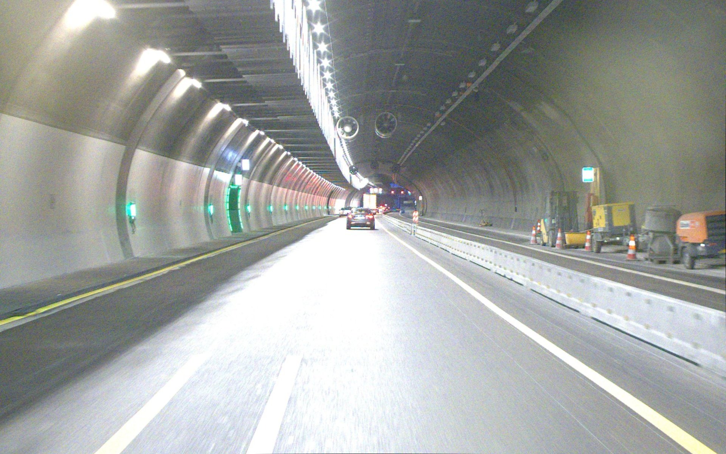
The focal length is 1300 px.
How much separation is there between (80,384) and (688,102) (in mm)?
30428

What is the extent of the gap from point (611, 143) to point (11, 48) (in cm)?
3591

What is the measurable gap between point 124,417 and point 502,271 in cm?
2073

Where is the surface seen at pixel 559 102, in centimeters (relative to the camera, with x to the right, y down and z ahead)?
(851, -509, 5533)

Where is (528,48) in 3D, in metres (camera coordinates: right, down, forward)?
(6.25, -6.44, 48.23)

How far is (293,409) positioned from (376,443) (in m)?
1.38

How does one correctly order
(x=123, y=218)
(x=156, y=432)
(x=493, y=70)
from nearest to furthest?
(x=156, y=432) < (x=123, y=218) < (x=493, y=70)

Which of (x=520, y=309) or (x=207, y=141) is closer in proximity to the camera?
(x=520, y=309)

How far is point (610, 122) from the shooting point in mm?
49986

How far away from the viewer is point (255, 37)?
94.4 ft

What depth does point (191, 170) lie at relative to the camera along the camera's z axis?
4570 centimetres

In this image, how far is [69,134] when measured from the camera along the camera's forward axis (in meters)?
26.4

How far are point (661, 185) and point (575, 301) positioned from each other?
27848 mm

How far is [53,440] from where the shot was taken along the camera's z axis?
837 centimetres

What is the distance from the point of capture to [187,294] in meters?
21.6

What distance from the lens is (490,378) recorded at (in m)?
11.5

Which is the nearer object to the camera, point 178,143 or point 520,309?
point 520,309

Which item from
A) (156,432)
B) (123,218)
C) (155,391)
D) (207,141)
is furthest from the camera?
(207,141)

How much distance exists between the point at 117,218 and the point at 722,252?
1493 cm

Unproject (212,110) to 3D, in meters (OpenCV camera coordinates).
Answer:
(-4.89, -3.67, 42.75)

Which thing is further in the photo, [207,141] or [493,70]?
[493,70]

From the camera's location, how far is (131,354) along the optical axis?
1307 centimetres

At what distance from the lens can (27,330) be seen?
1536 cm
